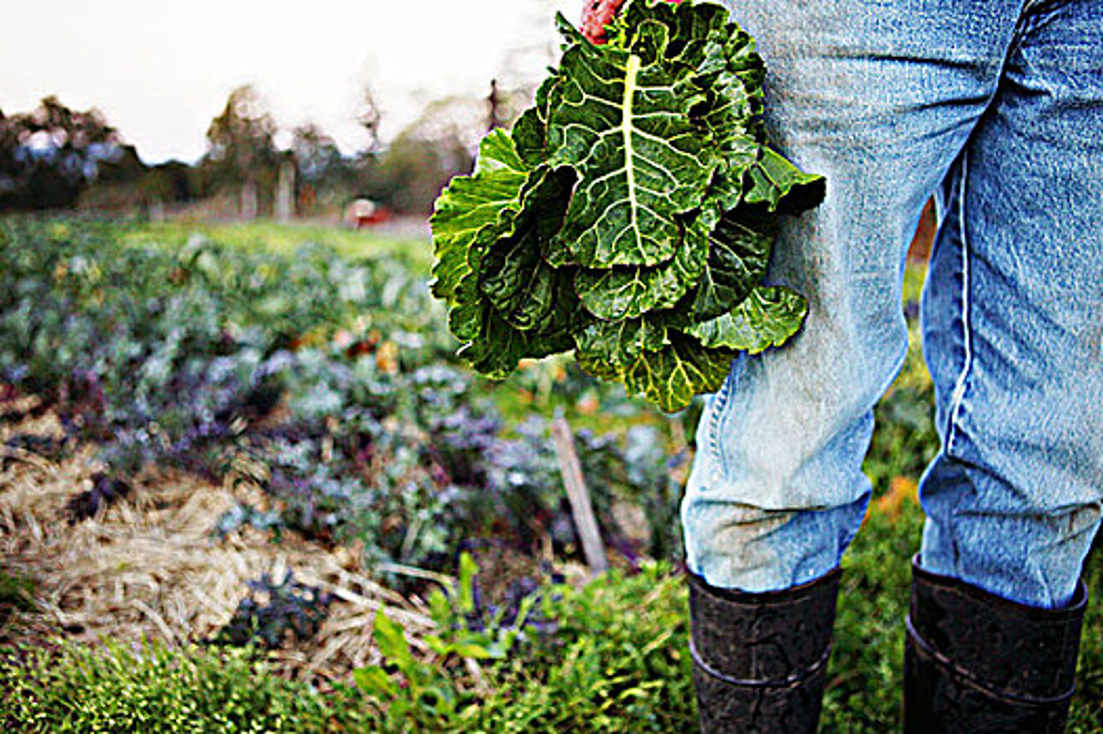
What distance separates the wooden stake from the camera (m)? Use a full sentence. The camera is separated from the wooden stake by 2.35 metres.
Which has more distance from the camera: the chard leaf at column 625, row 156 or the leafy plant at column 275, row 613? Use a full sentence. Between the chard leaf at column 625, row 156 and the leafy plant at column 275, row 613, the one that lies farther from the camera is the leafy plant.
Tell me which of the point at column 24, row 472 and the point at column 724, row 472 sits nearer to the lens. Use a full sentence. In the depth comparison of the point at column 24, row 472 and the point at column 724, row 472, the closer one is the point at column 724, row 472.
